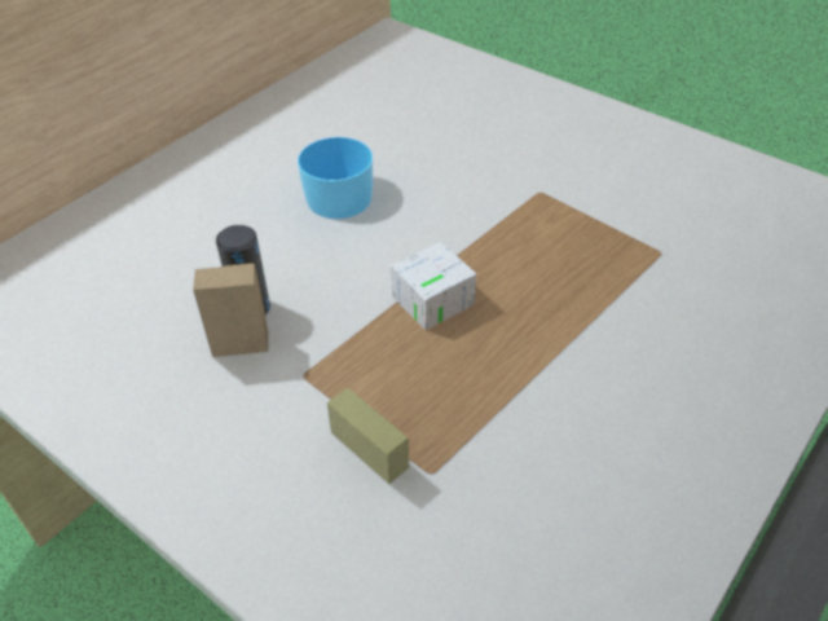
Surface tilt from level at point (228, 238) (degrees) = 1
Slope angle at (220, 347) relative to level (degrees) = 90
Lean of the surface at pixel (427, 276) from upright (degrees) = 90
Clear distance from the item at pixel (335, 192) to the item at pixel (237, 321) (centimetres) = 24.0
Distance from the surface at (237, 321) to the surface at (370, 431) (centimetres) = 24.2
